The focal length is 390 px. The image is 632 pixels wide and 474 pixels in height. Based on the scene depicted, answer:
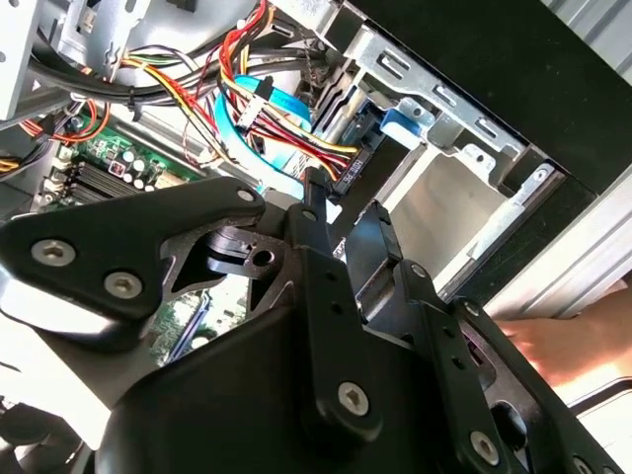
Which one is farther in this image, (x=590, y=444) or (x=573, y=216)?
(x=573, y=216)

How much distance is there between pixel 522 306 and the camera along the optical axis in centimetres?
41.6

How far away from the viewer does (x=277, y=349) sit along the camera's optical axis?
7.6 centimetres

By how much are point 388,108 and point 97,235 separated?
12.0 centimetres

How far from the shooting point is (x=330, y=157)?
0.566ft

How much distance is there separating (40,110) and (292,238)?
0.706 ft

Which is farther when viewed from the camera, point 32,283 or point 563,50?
point 563,50

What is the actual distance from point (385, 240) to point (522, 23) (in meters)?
0.085

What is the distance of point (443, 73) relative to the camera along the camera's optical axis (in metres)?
0.135

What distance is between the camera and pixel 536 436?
8.8cm

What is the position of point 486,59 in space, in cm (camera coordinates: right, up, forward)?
(5.9, 6.1, 13.4)

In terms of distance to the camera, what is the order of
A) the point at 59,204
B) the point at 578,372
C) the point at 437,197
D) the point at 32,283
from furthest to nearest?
the point at 578,372 → the point at 59,204 → the point at 437,197 → the point at 32,283

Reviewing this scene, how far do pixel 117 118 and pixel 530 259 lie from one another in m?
0.295

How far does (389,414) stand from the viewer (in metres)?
0.074

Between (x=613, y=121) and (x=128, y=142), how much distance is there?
298mm

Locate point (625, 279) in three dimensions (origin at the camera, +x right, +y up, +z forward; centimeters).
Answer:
(33.8, -4.9, 42.0)

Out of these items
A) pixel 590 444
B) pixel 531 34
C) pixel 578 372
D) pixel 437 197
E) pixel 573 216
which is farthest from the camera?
pixel 578 372

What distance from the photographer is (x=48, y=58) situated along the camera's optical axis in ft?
0.644

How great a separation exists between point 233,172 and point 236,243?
0.738ft

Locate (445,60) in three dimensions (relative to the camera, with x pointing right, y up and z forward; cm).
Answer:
(4.5, 6.0, 13.3)

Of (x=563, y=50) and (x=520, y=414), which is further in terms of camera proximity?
(x=563, y=50)

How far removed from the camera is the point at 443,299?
7.31 inches

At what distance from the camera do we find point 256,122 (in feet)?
0.542
